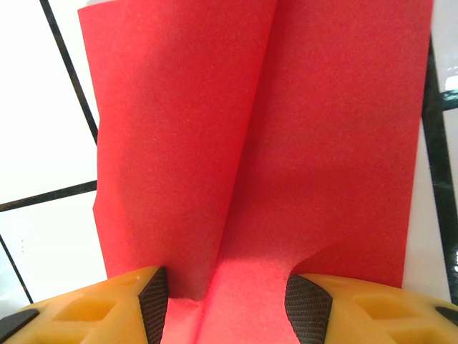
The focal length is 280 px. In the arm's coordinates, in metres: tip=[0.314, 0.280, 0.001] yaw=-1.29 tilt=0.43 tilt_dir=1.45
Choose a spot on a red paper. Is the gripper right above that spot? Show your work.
Red paper: at (320, 195)
Where the gripper would land: (235, 279)
Offset right in the image ~ 0.025 m
Offset up in the image ~ 0.033 m
Image right, in the arm's axes = (cos(yaw), sin(yaw)) = (cos(-1.29), sin(-1.29)) = (0.277, -0.961)
Image up, in the arm's axes = (-sin(yaw), cos(yaw)) = (0.961, 0.277)
Move = offset right * image right + offset up * image up = 0.025 * (0.277, -0.961) + 0.033 * (0.961, 0.277) = (0.039, -0.015) m
New position = tip + move = (0.314, 0.280) + (0.039, -0.015) = (0.353, 0.265) m
Distance to move = sqrt(0.039**2 + (-0.015)**2) = 0.042 m
Lined up (within 0.02 m)? 0.042 >= 0.02, so no
